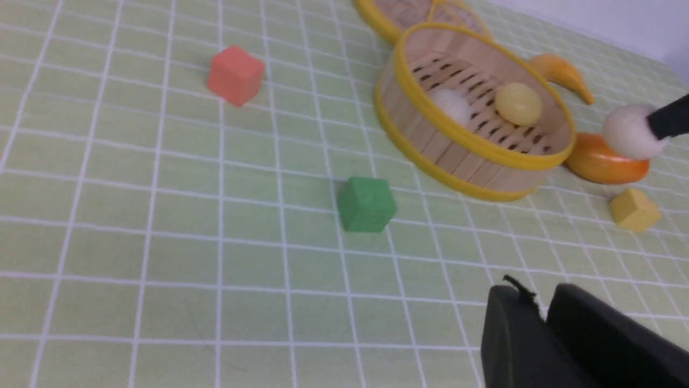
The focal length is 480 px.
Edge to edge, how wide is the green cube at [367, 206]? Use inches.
2.0
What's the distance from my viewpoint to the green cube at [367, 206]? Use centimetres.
39.6
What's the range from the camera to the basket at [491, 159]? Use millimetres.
469
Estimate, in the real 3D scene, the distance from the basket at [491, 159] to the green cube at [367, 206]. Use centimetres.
14.9
